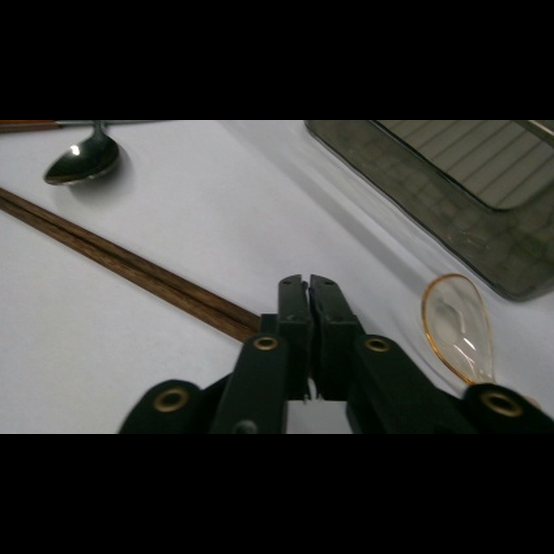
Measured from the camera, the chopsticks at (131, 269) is 13.4 centimeters away.
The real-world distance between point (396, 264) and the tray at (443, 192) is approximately 3.6 centimeters.
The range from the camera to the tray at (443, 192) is 12.0 centimeters.
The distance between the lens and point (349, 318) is 7.4 centimeters.
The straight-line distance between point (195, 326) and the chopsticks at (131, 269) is 4.3 centimeters.
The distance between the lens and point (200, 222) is 14.5 centimeters.
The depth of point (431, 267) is 13.3 centimeters.
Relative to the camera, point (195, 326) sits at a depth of 12.4 centimeters.
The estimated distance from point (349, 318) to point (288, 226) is 7.9 centimeters.
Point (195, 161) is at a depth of 16.2 centimeters.
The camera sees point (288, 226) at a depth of 14.4 centimeters.
